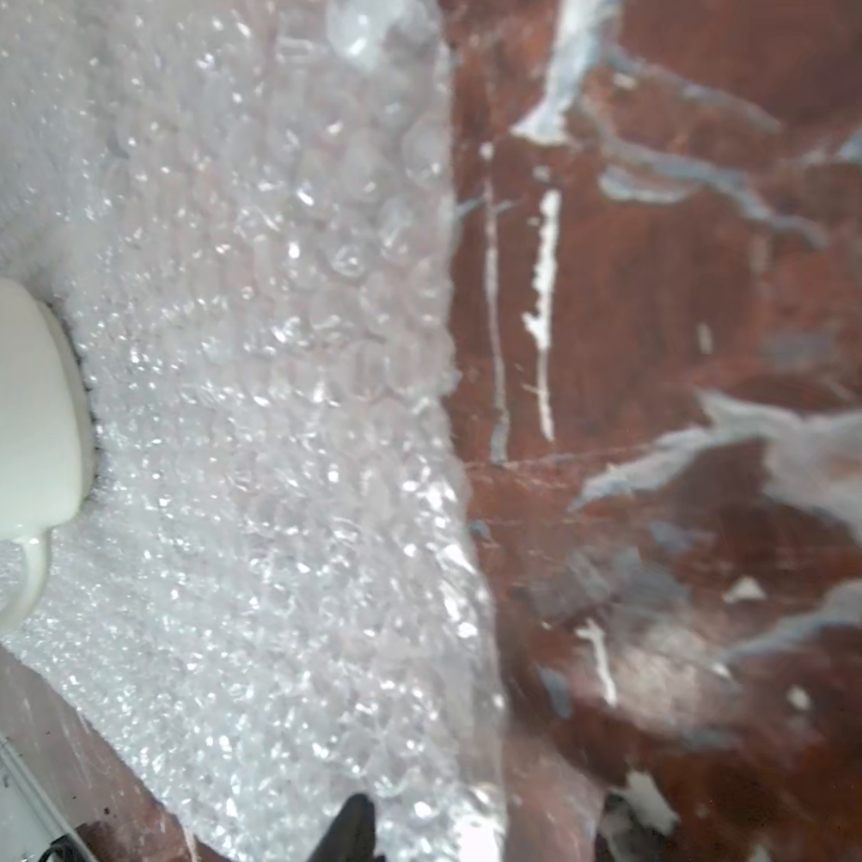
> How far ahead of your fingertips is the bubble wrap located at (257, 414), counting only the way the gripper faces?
6.0 cm
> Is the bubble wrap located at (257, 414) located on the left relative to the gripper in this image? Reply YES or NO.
YES
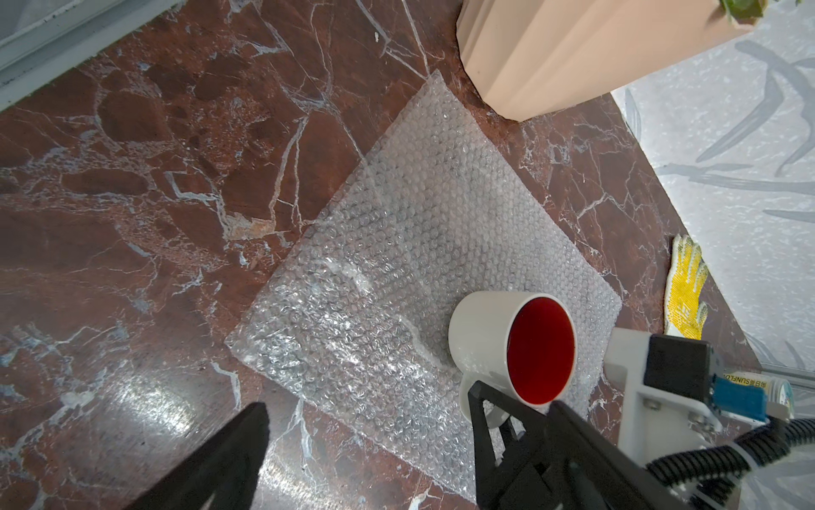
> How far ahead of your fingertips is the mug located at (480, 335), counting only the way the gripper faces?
12.3 cm
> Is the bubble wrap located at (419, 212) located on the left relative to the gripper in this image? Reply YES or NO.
NO
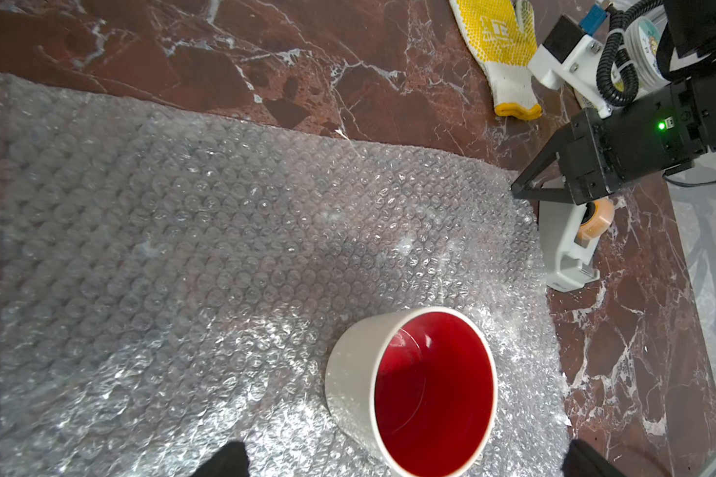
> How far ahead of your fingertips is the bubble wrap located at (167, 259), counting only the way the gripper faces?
11.3 cm
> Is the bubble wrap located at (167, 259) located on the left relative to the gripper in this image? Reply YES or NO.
YES
